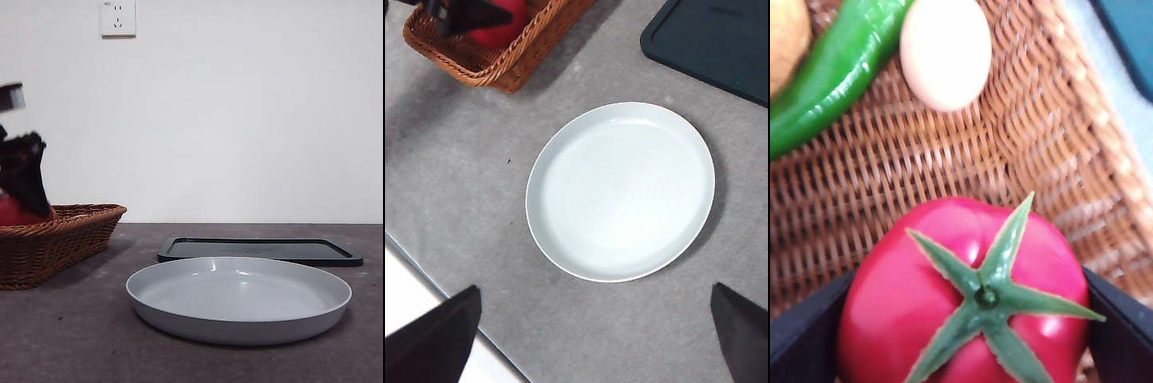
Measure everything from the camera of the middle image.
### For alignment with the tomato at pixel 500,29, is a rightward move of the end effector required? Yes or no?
no

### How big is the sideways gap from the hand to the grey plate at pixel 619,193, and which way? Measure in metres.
0.023 m to the right to line up with the grey plate at pixel 619,193.

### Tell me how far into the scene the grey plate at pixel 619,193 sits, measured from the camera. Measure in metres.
It's about 0.380 m away.

